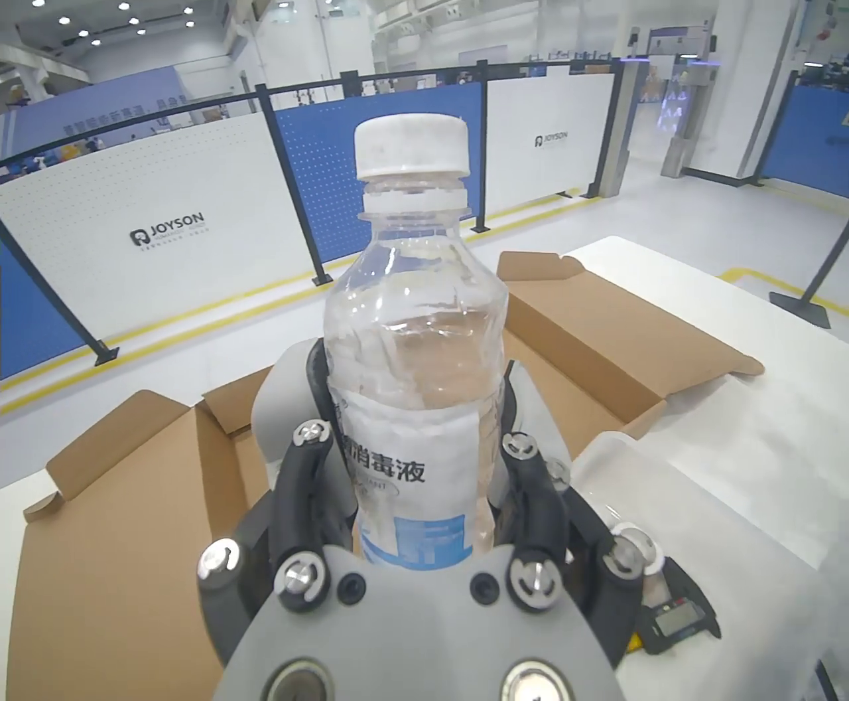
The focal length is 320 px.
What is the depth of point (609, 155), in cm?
285.4
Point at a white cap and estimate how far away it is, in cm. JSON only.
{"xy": [393, 145], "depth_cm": 8.5}
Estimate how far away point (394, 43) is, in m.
2.48
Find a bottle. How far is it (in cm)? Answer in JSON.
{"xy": [414, 317], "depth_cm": 9.0}
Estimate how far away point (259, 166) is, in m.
1.85
